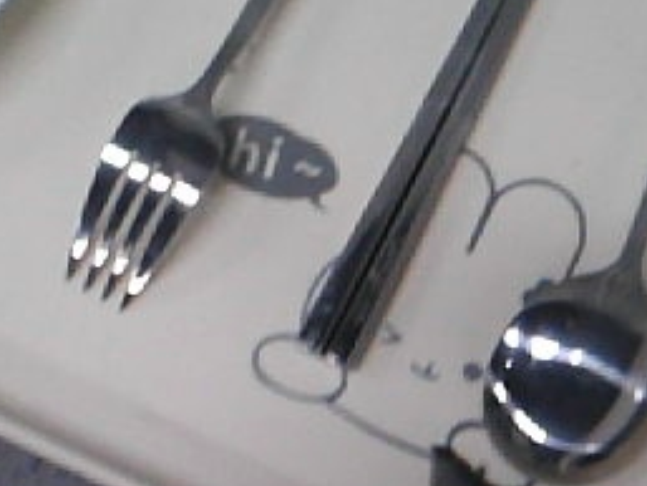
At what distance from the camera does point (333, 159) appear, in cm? About 28.9 cm.
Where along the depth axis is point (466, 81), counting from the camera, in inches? About 11.5 in.
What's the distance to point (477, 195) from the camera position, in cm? About 28.9 cm.
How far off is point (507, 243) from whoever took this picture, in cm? About 28.7 cm.
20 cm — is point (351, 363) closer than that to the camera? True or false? False.
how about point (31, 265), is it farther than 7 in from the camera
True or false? True.
